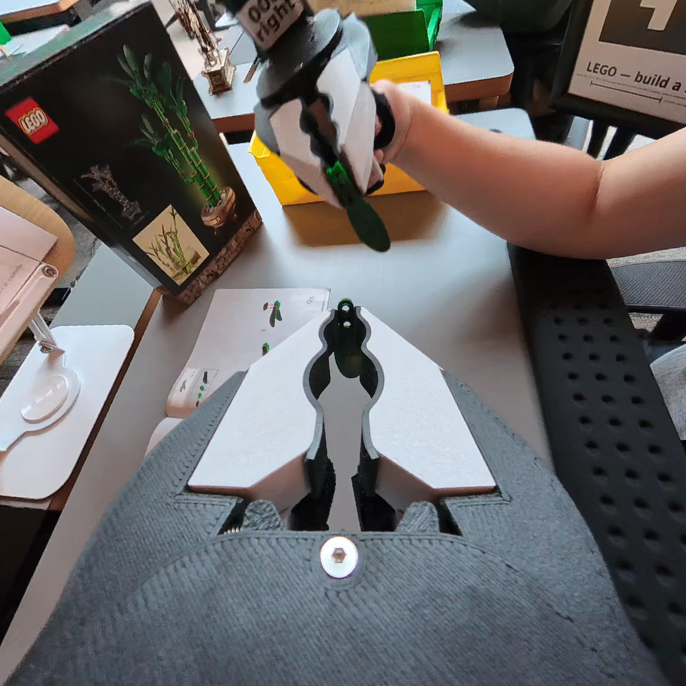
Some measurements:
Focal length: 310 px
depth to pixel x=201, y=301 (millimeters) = 464
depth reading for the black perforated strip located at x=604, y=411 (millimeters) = 278
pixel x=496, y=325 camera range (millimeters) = 360
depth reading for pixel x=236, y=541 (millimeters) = 53
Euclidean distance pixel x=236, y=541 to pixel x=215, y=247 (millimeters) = 473
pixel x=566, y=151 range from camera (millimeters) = 299
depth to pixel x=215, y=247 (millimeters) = 459
